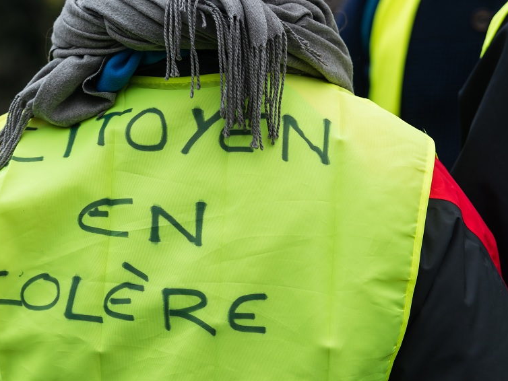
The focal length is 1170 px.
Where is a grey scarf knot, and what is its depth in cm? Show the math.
Pixel: (173, 26)
Endpoints: (13, 100), (333, 23)
Span in pixels = sqrt((333 - 13)^2 + (100 - 23)^2) = 329 px
True span: about 34.0 cm
Distance from the camera = focal length * true span / span in pixels = 1170 * 34.0 / 329 = 120.9 cm
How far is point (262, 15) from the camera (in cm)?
116.6
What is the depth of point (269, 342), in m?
1.198
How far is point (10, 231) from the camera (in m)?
1.248
